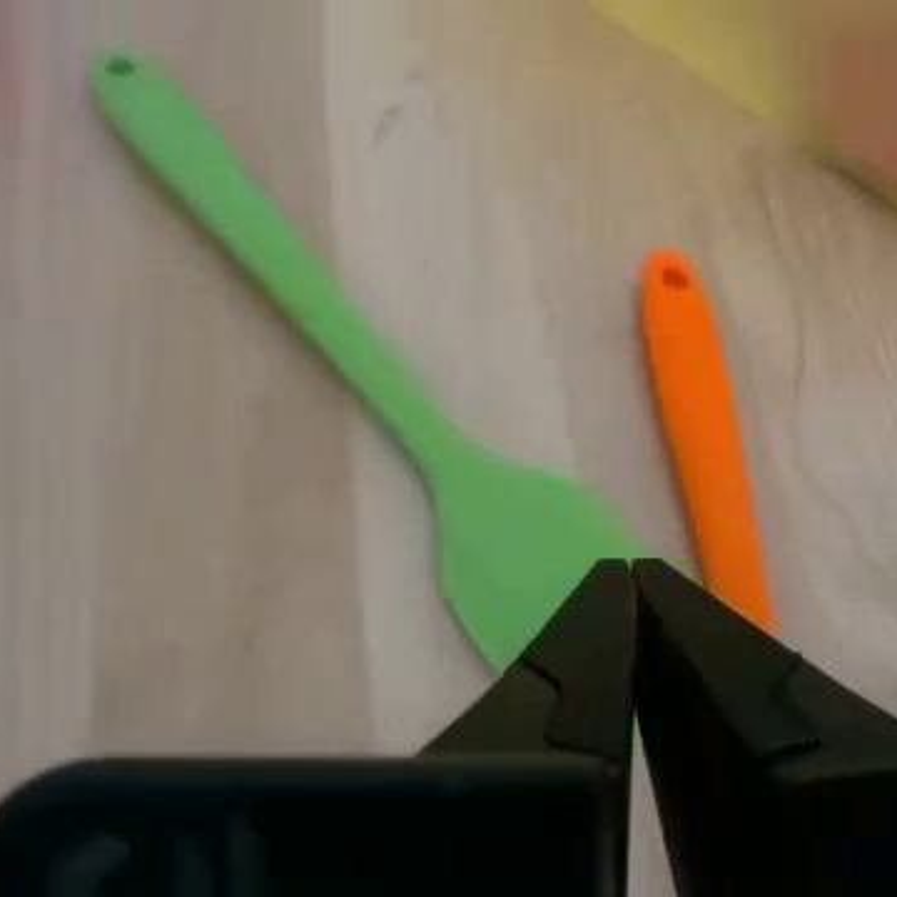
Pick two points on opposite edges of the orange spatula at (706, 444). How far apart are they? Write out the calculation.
Real size ≈ 1.6 cm
Opposite edges: (667, 453), (738, 437)
Apparent size = √((738 - 667)² + (453 - 437)²) = 73 px
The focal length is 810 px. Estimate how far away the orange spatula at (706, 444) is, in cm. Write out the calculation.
Depth = focal length · real size / apparent size = 810 · 1.6 / 73 = 17.8 cm
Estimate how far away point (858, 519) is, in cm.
17.7
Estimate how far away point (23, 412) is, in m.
0.15
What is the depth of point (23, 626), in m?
0.14
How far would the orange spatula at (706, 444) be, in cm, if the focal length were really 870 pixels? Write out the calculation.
Depth = focal length · real size / apparent size = 870 · 1.6 / 73 = 19.1 cm
